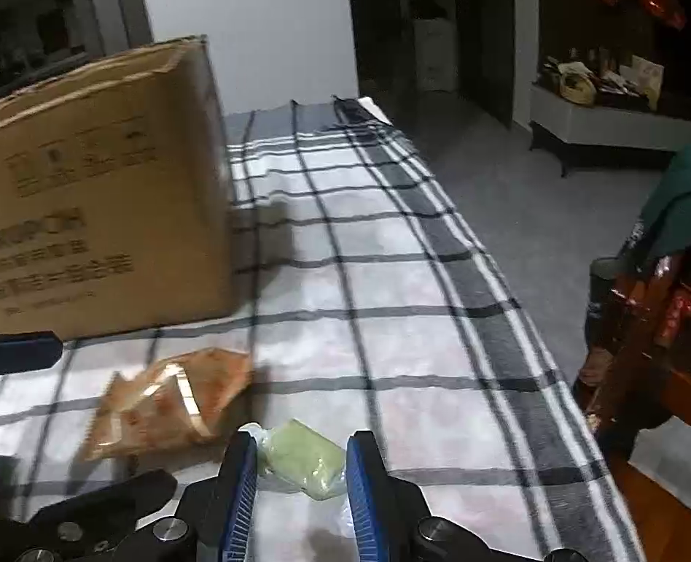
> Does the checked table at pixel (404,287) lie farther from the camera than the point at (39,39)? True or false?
false
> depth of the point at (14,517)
~15.3 cm
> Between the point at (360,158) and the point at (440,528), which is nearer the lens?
the point at (440,528)
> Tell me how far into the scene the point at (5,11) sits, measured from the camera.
~236.0 cm
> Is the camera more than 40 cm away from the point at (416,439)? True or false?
false
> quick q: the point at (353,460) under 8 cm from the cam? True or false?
false
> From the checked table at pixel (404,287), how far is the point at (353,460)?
~17.6 cm
